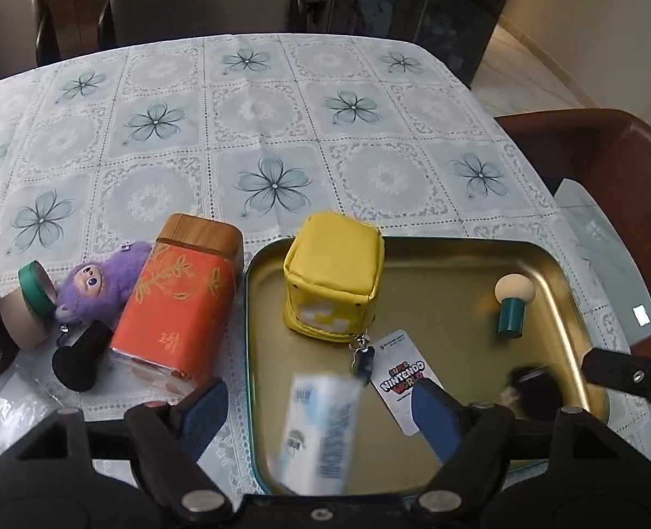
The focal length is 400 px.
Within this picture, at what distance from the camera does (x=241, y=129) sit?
44.8cm

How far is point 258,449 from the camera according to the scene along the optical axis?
0.852 ft

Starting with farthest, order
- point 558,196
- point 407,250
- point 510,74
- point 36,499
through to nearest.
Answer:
point 510,74
point 558,196
point 407,250
point 36,499

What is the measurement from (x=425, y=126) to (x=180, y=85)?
13.16 inches

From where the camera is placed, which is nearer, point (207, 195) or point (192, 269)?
point (192, 269)

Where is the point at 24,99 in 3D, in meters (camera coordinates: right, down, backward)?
(-0.459, -0.262, -0.453)

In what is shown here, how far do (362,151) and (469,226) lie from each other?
0.15m

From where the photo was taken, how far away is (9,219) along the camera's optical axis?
13.33 inches

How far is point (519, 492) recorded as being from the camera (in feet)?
0.18

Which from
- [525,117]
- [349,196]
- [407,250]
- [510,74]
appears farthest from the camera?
[510,74]

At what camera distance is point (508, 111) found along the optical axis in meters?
1.96

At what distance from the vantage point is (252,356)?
11.78 inches

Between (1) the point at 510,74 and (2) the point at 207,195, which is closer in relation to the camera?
(2) the point at 207,195

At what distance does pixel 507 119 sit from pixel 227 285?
665 millimetres

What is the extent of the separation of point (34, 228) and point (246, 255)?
0.761ft

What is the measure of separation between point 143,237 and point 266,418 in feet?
0.66

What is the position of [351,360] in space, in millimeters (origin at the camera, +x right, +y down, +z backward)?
(20, 76, -312)

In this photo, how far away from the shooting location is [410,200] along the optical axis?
42.1cm

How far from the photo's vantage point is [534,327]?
35.2 cm

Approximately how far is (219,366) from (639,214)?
2.853 ft

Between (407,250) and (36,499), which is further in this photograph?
(407,250)

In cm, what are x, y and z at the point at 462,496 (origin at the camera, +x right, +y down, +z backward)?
(2.4, 3.9, -5.8)

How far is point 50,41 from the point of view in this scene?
0.78 metres
